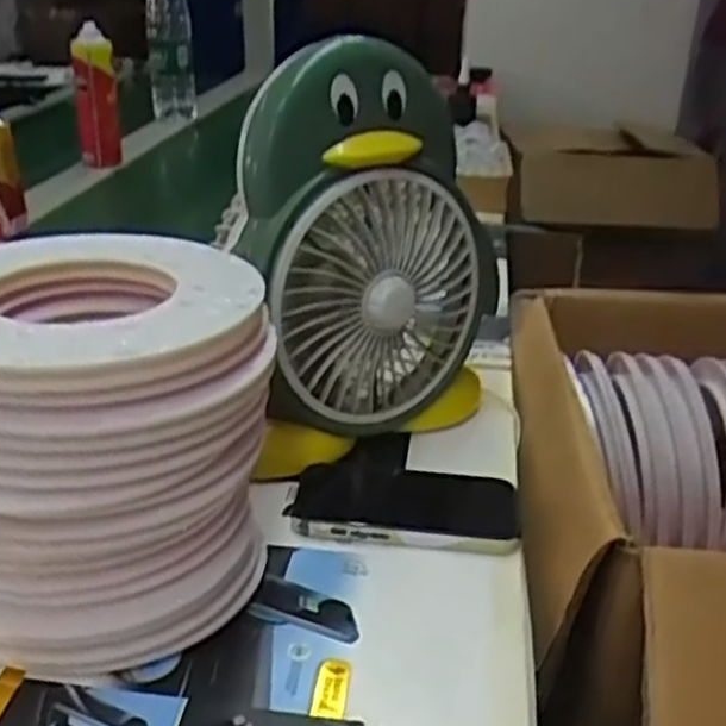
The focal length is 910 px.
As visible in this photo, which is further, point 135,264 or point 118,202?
point 118,202

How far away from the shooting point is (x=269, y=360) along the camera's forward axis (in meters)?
0.511

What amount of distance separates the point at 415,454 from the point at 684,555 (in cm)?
23.8

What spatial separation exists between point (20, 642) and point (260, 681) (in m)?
0.126

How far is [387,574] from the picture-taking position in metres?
0.570

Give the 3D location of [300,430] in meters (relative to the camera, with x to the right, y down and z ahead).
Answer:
(-0.046, 0.049, 0.658)

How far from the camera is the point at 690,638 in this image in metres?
0.512

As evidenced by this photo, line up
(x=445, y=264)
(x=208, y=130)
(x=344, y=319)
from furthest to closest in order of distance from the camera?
1. (x=208, y=130)
2. (x=445, y=264)
3. (x=344, y=319)

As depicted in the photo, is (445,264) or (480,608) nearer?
(480,608)

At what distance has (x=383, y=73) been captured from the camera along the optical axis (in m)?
0.632

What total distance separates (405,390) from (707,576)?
0.929ft

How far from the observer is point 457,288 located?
722 mm

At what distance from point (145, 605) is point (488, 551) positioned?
0.758 ft

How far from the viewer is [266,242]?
2.059 ft

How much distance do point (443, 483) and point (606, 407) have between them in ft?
0.725

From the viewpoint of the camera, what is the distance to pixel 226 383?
45.3cm

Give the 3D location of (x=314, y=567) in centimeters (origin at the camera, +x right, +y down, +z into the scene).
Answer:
(-3.1, 13.0, 57.4)

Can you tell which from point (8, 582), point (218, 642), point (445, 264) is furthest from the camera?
point (445, 264)

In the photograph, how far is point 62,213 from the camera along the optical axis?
154.1cm

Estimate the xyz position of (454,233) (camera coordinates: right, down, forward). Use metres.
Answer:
(0.071, -0.101, 0.720)

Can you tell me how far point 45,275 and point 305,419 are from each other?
22.0 cm

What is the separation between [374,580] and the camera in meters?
0.562

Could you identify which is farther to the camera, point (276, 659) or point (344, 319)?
point (344, 319)
